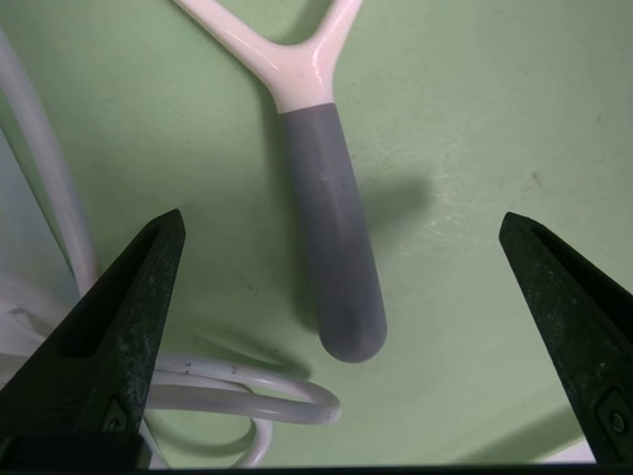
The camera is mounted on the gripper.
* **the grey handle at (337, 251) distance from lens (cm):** 13.2
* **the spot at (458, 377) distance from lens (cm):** 17.5
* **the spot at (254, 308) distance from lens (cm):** 15.1
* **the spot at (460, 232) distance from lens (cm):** 15.7
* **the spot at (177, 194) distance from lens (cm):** 13.7
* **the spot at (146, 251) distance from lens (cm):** 10.2
